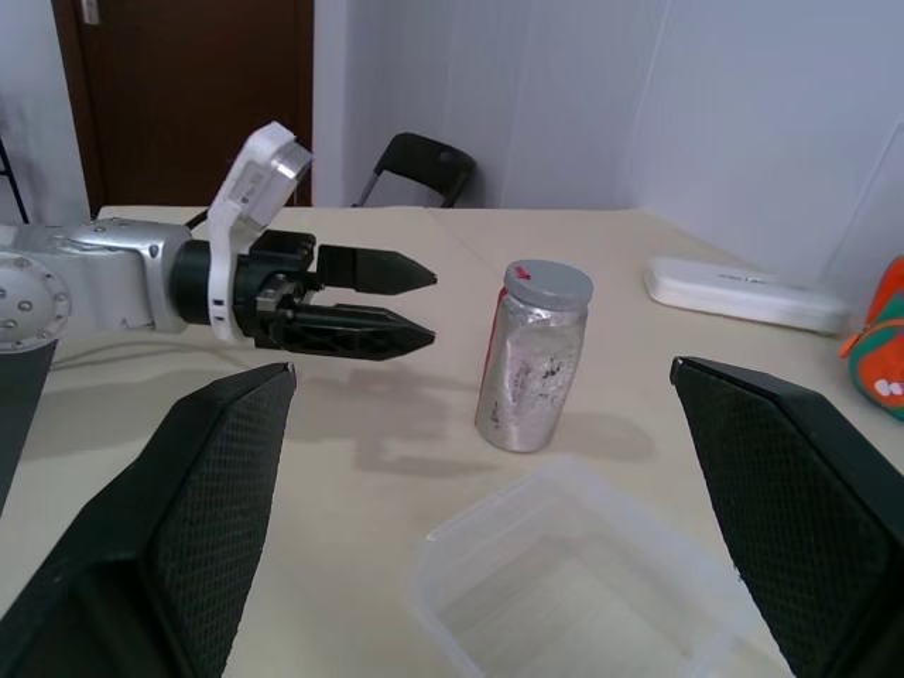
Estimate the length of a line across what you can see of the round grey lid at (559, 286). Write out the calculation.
Actual size ≈ 4.7 cm
Edge pixels: (504, 278), (592, 291)
Size in pixels = √((592 - 504)² + (291 - 278)²) = 89 px
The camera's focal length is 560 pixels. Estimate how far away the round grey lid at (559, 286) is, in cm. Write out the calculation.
Distance = focal length · actual size / size in pixels = 560 · 4.7 / 89 = 29.6 cm
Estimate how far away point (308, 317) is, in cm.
27.4
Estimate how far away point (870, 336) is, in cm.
45.9
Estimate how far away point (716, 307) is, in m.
0.57
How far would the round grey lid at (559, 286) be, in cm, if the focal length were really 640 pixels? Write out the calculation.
Distance = focal length · actual size / size in pixels = 640 · 4.7 / 89 = 33.8 cm
